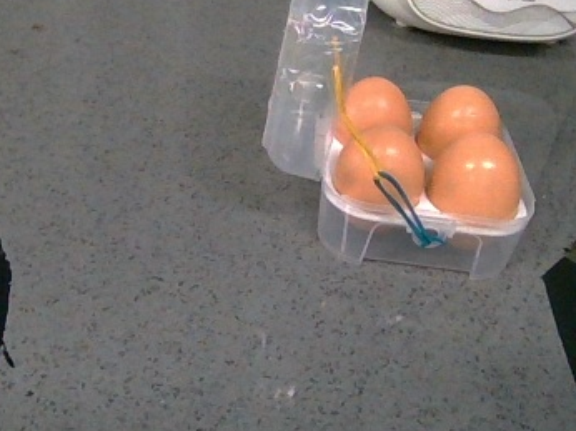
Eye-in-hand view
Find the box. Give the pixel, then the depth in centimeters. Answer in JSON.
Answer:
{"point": [420, 245], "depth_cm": 31}
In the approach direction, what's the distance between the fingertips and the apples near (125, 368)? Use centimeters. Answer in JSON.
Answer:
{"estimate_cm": null}
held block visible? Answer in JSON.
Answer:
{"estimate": false}
